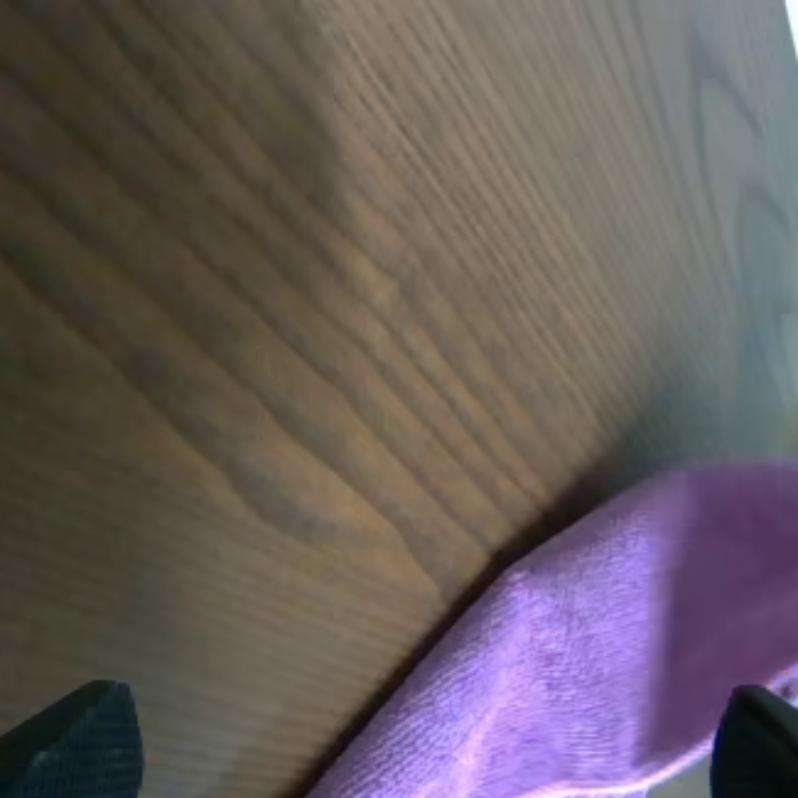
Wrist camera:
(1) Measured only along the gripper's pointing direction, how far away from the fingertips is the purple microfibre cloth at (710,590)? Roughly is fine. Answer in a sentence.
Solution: Along the tool axis, the purple microfibre cloth sits beyond the tool tip by 16 cm.
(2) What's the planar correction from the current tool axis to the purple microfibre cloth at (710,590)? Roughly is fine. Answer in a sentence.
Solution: The alignment correction needed for the purple microfibre cloth at (710,590) in gripper coordinates is 10 cm right and 10 cm down.
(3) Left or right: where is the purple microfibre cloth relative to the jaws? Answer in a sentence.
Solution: From the hand's current position, the purple microfibre cloth is to the right.
